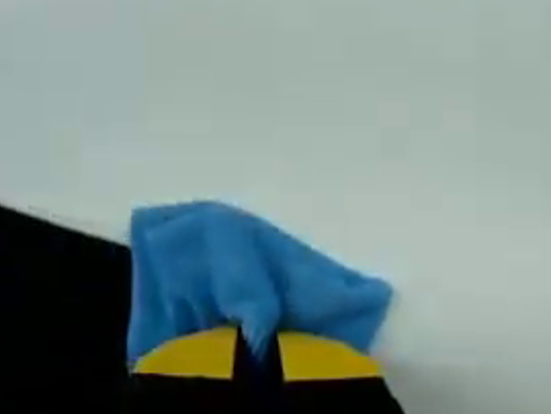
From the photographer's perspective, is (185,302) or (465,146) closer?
(185,302)

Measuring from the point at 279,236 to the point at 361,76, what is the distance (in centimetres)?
7.4

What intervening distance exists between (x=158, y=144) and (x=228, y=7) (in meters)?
0.071

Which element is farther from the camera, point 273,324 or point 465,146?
point 465,146

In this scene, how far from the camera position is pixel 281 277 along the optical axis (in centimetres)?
12.1

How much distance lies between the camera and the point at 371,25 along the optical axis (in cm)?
16.5

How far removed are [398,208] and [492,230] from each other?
36mm

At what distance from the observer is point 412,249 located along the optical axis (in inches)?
5.59

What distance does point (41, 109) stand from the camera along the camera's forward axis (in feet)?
0.597

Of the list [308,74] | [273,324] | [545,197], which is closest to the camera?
[273,324]

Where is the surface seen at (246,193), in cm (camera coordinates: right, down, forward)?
(-1.0, -0.5, 15.6)

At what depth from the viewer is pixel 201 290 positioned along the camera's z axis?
4.85 inches

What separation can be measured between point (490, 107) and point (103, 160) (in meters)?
0.157

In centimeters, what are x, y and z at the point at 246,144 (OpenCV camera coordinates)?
(-1.1, -2.3, 16.1)

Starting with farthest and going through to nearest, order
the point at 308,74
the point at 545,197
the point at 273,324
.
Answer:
the point at 308,74
the point at 545,197
the point at 273,324

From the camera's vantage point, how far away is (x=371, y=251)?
144 millimetres

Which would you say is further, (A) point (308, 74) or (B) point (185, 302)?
(A) point (308, 74)

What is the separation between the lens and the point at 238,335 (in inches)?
4.32

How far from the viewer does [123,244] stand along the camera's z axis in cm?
15.4

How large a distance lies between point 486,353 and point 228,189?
110 millimetres

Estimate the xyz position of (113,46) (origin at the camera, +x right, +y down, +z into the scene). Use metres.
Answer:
(-0.076, -0.075, 0.184)

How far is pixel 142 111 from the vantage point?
0.172 meters

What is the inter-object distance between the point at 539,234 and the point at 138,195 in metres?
0.151
